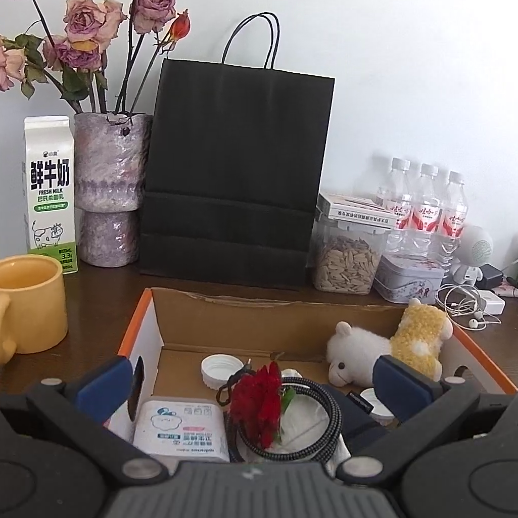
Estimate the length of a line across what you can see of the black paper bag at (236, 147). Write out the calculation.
True size ~ 24.6 cm
Edge pixels: (151, 135), (322, 159)
Apparent size = sqrt((322 - 151)**2 + (159 - 135)**2) = 173 px
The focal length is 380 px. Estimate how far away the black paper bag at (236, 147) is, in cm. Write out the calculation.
Distance from the camera = focal length * true size / apparent size = 380 * 24.6 / 173 = 54.0 cm
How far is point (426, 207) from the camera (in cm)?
62.8
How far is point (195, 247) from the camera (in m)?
0.561
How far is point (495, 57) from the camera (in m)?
0.563
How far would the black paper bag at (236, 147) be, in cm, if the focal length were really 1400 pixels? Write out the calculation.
Distance from the camera = focal length * true size / apparent size = 1400 * 24.6 / 173 = 199.1 cm
